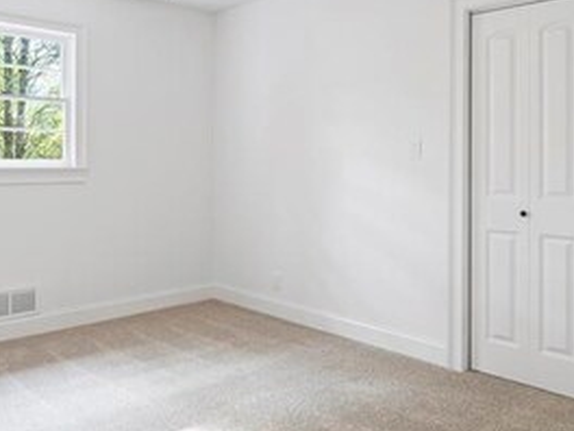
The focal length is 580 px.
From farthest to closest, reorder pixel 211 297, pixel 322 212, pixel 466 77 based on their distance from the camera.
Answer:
pixel 211 297
pixel 322 212
pixel 466 77

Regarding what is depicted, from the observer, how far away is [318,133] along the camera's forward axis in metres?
4.38

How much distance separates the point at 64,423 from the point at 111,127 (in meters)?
2.36

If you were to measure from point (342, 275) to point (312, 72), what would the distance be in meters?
1.51

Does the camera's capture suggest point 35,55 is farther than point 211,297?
No

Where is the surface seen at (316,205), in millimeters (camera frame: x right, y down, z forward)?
(182, -93, 4446)

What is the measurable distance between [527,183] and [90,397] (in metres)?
2.66

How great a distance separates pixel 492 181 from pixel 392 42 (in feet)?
3.59

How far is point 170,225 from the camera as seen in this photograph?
16.0ft

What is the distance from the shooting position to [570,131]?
332cm

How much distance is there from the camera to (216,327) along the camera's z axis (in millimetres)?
4376

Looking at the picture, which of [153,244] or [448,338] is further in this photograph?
[153,244]

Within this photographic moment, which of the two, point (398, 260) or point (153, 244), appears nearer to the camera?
point (398, 260)

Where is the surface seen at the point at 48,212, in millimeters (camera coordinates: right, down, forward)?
(-1744, -27, 4021)

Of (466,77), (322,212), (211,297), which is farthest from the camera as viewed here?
(211,297)

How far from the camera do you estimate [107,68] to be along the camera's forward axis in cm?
428

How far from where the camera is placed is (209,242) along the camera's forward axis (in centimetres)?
522

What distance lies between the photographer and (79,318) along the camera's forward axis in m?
4.25

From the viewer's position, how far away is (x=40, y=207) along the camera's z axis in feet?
13.0

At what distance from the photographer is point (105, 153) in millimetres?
4346

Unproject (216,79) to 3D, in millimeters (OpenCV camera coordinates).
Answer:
(-659, -1230, 5072)

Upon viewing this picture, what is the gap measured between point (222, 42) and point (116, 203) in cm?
172

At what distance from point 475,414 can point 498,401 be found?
250 mm
